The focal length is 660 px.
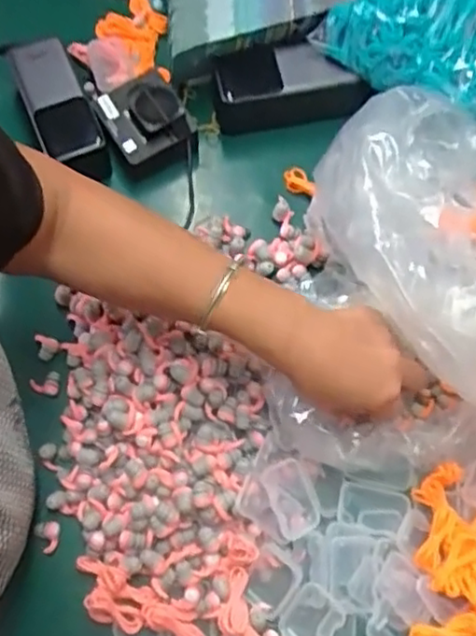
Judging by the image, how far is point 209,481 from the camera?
1.632 feet

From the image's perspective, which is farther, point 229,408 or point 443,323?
point 229,408

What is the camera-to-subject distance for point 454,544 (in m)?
0.477

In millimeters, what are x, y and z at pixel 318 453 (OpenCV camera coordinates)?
(61, 102, 497)

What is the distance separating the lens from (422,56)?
578 mm

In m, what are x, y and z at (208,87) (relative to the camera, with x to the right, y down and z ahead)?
(-0.029, -0.222, 0.656)

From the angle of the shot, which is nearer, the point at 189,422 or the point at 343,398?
the point at 343,398

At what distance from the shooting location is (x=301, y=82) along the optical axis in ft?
2.054

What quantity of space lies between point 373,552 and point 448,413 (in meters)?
0.118

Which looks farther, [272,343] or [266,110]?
[266,110]

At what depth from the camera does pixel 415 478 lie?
0.522 m

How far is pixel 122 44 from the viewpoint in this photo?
0.658 meters

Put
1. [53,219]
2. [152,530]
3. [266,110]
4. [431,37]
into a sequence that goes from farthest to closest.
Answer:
[266,110] > [431,37] > [152,530] > [53,219]

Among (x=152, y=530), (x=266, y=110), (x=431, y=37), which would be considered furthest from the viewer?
(x=266, y=110)

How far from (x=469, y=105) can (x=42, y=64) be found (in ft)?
1.244

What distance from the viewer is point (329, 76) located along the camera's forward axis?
2.031 feet

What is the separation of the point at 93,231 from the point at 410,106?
25.4 centimetres

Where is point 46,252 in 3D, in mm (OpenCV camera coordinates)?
(-127, -43, 438)

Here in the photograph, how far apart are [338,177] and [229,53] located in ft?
0.665

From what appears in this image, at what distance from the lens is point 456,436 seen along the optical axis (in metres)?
0.494

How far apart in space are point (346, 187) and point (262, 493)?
0.237 meters

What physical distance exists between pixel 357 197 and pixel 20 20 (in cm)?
48.1

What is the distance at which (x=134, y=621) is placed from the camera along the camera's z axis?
1.589 feet
